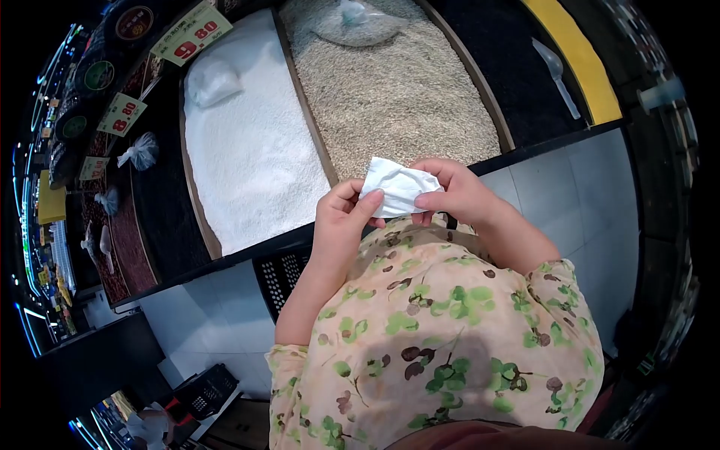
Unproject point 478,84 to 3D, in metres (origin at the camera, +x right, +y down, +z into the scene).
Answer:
(0.284, -0.325, 0.421)

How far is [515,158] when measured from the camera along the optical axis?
430 mm

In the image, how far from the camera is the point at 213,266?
555 millimetres

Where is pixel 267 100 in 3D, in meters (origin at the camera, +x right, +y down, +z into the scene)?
(-0.221, -0.290, 0.464)

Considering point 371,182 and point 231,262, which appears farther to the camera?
point 231,262

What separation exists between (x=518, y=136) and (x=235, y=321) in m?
2.121

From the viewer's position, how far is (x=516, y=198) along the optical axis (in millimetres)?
1212

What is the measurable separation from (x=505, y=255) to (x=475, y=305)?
0.127 meters

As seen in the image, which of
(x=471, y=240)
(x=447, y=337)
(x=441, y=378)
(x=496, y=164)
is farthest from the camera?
(x=496, y=164)

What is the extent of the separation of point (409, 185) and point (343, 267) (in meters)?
0.120

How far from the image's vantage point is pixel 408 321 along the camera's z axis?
0.222 metres

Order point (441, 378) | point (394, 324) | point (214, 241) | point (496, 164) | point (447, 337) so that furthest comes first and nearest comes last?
point (214, 241) > point (496, 164) > point (394, 324) > point (447, 337) > point (441, 378)

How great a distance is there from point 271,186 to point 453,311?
18.11 inches

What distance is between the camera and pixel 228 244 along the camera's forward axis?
562 mm

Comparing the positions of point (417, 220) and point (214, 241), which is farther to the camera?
point (214, 241)

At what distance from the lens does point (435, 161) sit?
0.818 feet

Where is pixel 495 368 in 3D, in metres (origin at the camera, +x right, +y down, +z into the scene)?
(0.115, 0.124, 0.138)

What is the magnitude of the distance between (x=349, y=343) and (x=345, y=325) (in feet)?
0.079

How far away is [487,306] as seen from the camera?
190 mm

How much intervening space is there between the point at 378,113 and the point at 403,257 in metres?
0.319

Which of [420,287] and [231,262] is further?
[231,262]

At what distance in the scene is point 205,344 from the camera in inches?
65.97

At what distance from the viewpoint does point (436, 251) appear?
290 millimetres
